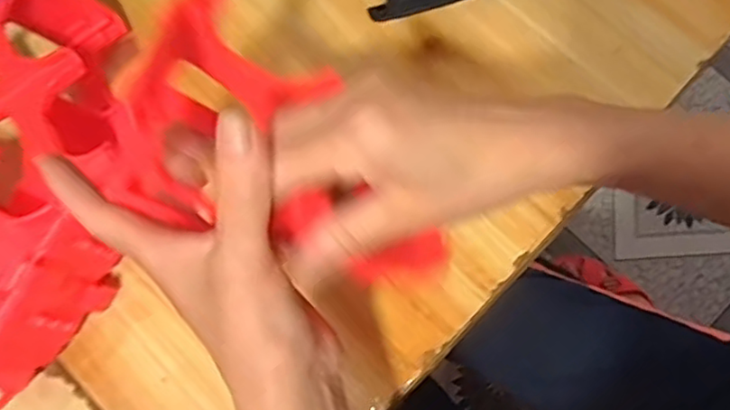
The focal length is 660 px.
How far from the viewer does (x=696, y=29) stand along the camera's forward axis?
428 millimetres

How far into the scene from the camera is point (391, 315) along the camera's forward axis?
16.28 inches

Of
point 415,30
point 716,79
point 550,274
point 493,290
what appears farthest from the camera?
point 716,79

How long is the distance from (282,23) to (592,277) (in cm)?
58.3

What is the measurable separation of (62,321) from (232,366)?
0.588ft

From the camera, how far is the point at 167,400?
0.432 meters

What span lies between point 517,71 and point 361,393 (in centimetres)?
23.8

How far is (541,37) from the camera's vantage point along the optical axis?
1.477ft

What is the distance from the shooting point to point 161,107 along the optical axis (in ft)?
1.145

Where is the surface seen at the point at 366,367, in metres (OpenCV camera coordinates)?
(0.004, 0.101, 0.411)

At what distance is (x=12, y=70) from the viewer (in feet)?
1.475

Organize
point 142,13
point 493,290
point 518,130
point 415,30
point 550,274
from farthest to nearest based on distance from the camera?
point 550,274, point 142,13, point 415,30, point 493,290, point 518,130

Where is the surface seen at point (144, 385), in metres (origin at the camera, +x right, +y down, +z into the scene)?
(-0.132, 0.112, 0.437)

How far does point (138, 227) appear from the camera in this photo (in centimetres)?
30.9

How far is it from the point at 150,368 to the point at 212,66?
211 mm

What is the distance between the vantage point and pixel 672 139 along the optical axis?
27.4 cm

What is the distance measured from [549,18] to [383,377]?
0.887ft

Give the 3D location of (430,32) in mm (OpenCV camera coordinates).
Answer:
(49, -121, 466)

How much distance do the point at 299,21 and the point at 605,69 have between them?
0.724 ft

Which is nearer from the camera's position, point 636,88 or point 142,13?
point 636,88

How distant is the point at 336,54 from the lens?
1.570 feet

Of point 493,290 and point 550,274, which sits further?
point 550,274

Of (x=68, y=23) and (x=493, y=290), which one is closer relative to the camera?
(x=493, y=290)
